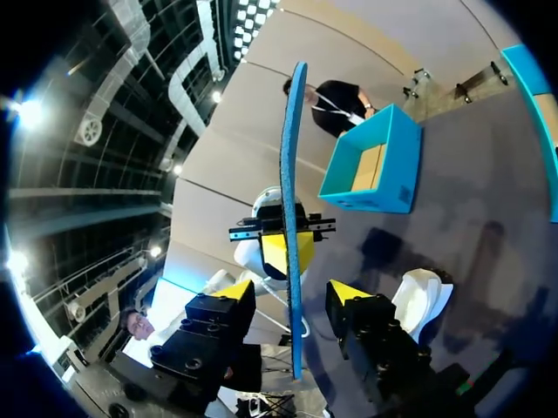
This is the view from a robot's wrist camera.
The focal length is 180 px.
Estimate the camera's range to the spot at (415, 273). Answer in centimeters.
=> Approximately 25.2 centimeters.
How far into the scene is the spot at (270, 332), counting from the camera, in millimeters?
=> Approximately 1973 millimeters.
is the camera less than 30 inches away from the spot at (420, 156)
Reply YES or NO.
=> YES.
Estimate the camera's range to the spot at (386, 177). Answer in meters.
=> Approximately 0.401 meters.
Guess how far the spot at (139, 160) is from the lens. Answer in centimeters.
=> Approximately 371.3 centimeters.
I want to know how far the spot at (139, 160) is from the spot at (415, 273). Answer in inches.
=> Approximately 232.4 inches.
